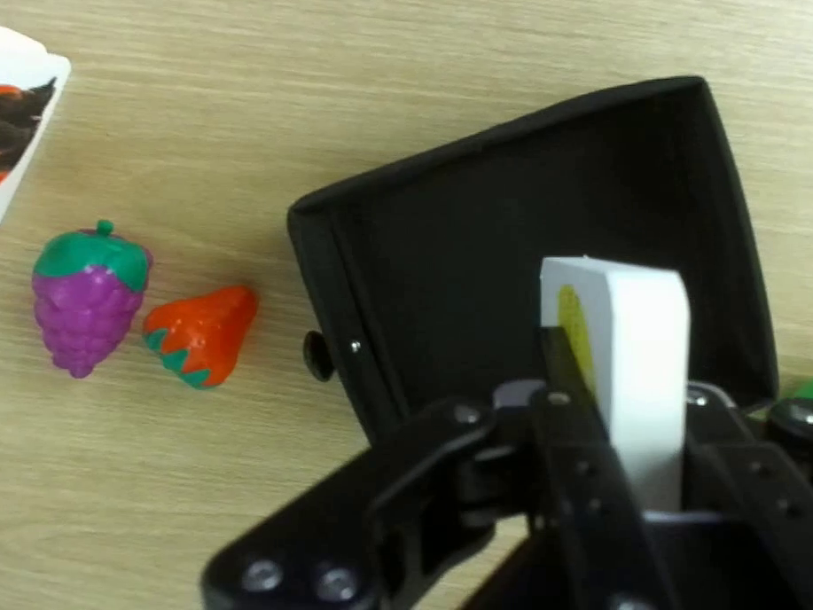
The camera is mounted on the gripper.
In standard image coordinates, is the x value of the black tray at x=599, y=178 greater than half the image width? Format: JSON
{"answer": "yes"}

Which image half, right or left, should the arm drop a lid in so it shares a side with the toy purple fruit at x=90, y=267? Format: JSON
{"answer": "left"}

